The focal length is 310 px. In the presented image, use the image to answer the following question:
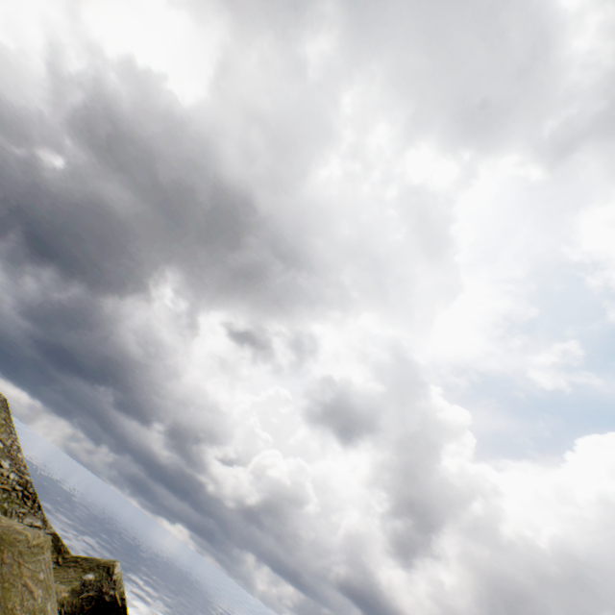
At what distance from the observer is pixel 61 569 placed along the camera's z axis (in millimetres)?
29922

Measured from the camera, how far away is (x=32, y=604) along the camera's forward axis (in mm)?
14703

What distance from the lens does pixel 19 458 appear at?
38812 mm

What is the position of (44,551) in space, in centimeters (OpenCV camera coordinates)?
(-1426, 1322, 1669)

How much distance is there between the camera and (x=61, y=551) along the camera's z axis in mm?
32469

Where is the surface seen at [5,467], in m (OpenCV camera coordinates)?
(-35.44, 18.76, 36.06)

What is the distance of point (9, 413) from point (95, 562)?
25877 millimetres

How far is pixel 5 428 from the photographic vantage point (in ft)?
133

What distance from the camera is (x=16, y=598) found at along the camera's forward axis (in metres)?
14.2

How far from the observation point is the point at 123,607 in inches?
1172

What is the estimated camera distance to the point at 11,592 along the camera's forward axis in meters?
14.1

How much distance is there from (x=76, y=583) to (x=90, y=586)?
138 cm

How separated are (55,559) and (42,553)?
2255 centimetres

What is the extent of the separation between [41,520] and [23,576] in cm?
2748

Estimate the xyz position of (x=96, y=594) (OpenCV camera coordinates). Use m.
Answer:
(-19.79, 26.91, 28.84)

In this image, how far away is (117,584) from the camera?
30781 mm

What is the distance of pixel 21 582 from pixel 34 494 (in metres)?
30.0

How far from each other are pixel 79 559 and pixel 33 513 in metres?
8.08
